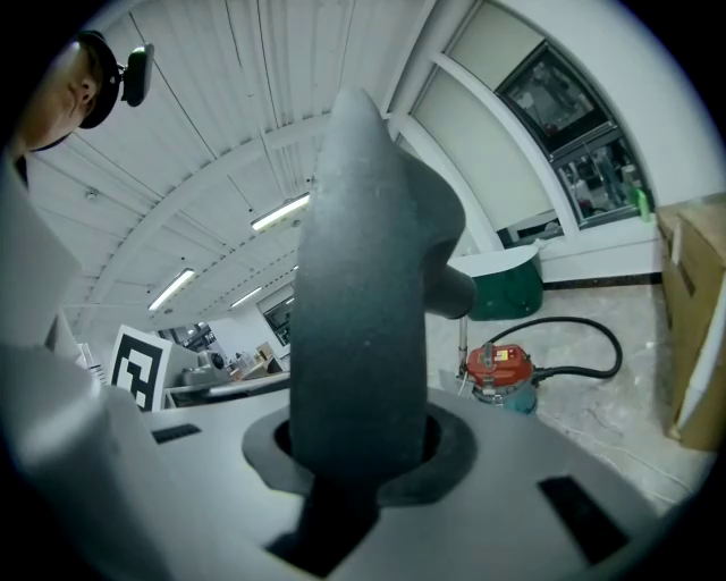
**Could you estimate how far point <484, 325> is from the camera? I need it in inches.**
around 59.1 in

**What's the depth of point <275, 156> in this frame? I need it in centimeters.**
around 158.9 cm

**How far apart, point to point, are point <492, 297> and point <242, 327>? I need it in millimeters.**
around 7393 mm

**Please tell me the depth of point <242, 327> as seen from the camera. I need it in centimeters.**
around 568.2 cm

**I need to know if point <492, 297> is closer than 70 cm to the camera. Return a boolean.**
false

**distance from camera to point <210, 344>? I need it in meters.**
around 5.671 m

